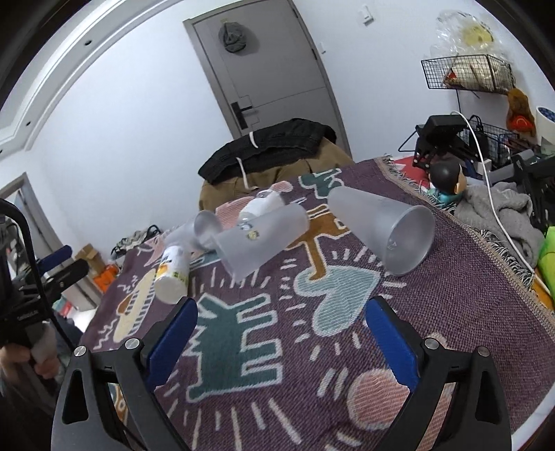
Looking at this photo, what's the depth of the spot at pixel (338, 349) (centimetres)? 18.8 cm
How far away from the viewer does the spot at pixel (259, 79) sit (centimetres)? 128.9 cm
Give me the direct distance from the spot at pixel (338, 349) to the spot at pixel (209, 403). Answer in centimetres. 15.5 cm
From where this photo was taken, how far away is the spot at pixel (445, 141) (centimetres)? 32.5 cm
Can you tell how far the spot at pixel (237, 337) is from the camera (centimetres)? 24.4 cm
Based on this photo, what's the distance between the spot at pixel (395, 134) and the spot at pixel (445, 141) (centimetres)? 70.8 cm
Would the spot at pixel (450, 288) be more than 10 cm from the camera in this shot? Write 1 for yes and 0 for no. 1
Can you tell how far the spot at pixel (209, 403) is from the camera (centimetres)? 17.4 cm
